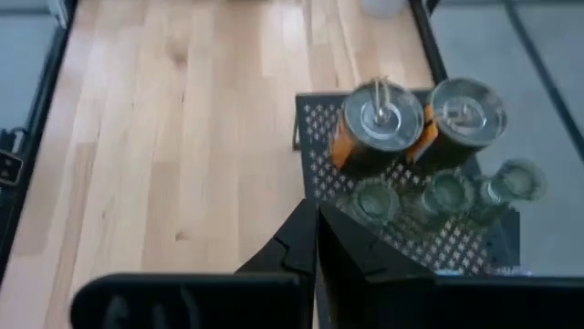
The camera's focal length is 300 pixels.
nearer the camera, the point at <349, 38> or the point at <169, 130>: The point at <169, 130>
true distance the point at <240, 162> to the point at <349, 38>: 13.7 inches
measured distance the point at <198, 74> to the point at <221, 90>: 2.3 inches
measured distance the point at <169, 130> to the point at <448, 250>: 17.9 inches
